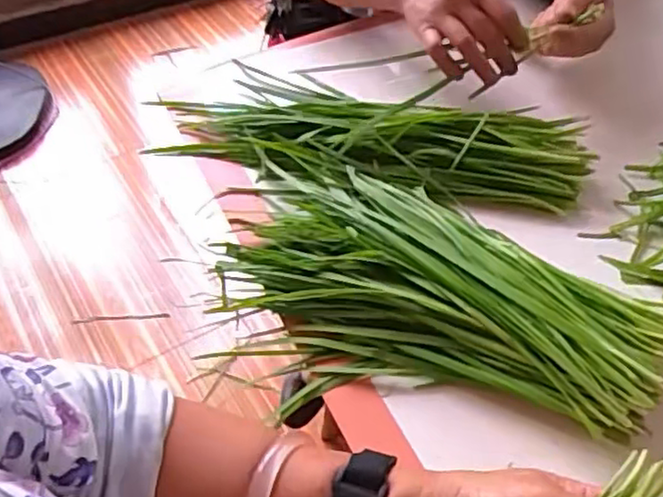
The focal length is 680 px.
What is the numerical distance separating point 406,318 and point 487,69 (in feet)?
0.884

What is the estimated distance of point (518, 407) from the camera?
0.432 metres

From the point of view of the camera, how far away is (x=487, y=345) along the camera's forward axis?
442 millimetres

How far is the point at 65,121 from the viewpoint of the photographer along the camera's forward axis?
1.770 m

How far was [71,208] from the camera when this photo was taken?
1.706 m

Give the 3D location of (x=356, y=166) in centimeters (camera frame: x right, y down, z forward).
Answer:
(2.1, -6.8, 56.7)

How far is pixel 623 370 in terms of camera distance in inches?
16.30

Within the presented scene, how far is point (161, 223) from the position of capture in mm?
1545

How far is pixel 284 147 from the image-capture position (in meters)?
0.583

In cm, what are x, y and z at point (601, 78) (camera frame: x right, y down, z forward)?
(29.5, -18.6, 73.6)

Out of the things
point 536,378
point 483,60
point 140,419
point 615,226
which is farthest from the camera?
point 483,60

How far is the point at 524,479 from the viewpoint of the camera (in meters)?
0.347

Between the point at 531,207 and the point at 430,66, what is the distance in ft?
0.550

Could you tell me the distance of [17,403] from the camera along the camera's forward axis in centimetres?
30.1

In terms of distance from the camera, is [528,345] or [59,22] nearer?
[528,345]

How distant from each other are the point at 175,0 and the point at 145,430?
192.6cm

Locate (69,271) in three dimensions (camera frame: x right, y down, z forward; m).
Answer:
(-0.623, 0.055, 1.658)

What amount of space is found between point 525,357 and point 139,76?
68.36 inches

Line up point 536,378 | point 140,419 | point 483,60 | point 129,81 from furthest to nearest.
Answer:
point 129,81 → point 483,60 → point 536,378 → point 140,419

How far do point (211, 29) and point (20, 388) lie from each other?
1942mm

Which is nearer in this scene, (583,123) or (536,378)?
(536,378)

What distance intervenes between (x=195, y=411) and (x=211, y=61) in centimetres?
168.0
